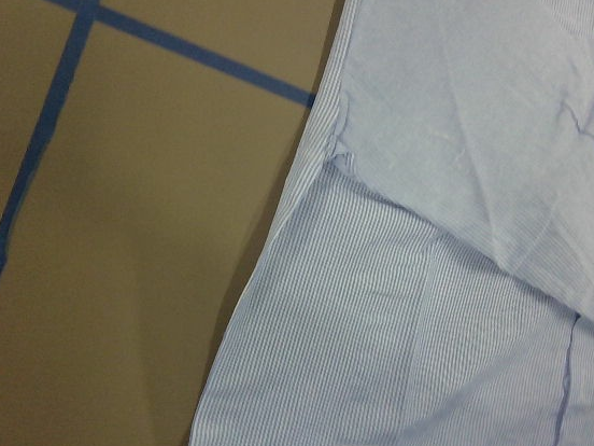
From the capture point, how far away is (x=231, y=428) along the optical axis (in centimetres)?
29.4

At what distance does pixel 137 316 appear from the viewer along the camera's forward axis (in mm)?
286

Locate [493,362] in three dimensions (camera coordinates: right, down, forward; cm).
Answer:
(13.7, 9.7, 35.0)

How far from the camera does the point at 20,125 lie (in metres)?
0.275

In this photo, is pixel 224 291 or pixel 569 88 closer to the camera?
pixel 224 291

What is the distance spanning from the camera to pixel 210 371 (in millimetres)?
296

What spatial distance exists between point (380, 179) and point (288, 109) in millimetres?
75

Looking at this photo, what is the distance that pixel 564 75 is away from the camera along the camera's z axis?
389mm

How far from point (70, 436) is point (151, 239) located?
0.378 feet

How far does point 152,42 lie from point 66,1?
51 millimetres

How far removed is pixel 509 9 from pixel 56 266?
1.182 ft

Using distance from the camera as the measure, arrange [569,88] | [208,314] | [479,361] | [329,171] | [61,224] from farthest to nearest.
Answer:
[569,88]
[479,361]
[329,171]
[208,314]
[61,224]

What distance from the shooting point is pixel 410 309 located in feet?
1.099

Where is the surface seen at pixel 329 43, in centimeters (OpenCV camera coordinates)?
(2.2, -12.0, 33.5)

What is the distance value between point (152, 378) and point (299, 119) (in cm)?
18.2

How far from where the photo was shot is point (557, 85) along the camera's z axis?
386 mm

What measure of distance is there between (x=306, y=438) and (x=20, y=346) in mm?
172

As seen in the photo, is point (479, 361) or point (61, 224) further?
point (479, 361)

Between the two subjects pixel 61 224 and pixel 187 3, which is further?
pixel 187 3

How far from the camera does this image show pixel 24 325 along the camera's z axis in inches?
10.53

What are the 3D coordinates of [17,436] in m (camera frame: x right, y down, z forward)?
(-0.148, 0.113, 0.263)

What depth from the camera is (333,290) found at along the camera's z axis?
0.317 metres

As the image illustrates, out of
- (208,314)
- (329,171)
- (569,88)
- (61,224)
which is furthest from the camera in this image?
(569,88)
